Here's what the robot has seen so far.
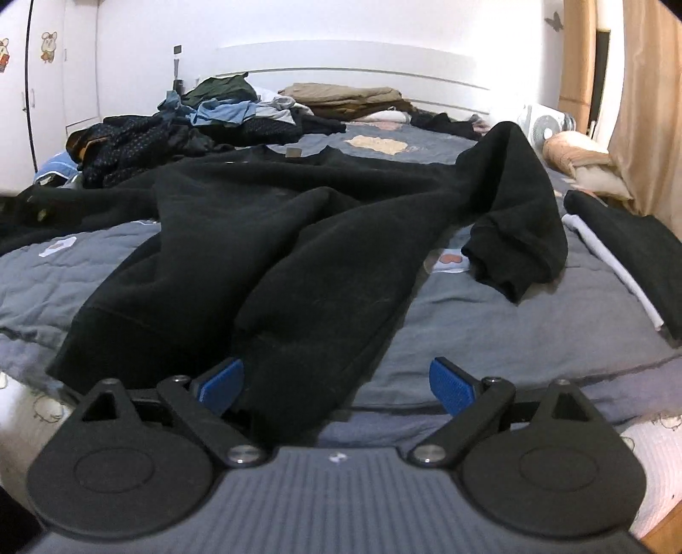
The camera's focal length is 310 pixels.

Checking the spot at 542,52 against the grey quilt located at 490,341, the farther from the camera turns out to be the spot at 542,52.
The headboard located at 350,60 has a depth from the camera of 154.3 centimetres.
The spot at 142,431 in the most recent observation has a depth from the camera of 5.5 centimetres.
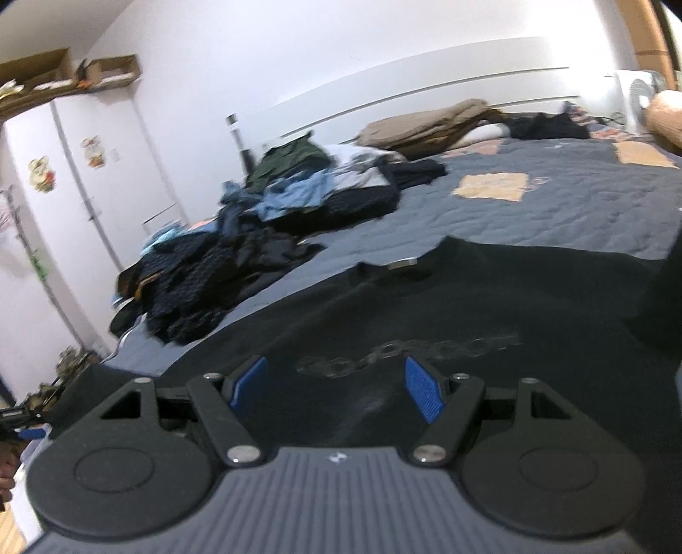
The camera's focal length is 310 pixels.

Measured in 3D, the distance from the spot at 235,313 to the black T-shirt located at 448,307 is 39.4 centimetres.
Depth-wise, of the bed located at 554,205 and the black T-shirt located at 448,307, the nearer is the black T-shirt.
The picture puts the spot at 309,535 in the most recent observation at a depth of 3.6 centimetres.
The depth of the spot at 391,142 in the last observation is 123.9 centimetres.
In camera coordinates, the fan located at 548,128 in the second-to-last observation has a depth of 140.8 centimetres.
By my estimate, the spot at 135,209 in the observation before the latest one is 41.5 centimetres from the camera.
